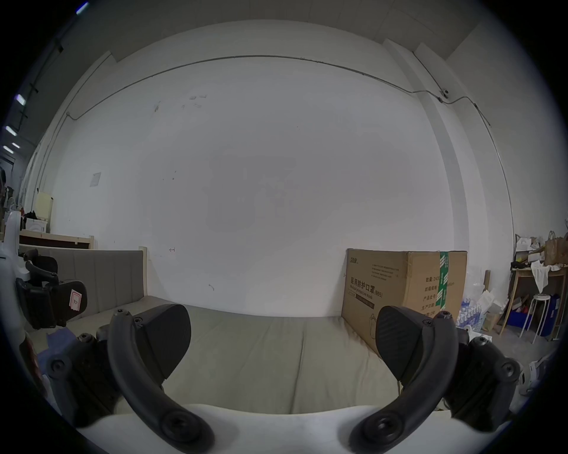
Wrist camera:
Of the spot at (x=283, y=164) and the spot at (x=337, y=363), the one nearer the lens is the spot at (x=337, y=363).
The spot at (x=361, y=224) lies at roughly 1113 mm from the camera.
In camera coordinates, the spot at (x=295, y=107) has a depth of 1195 mm.
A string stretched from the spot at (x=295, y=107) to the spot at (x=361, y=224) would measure 1104 mm.
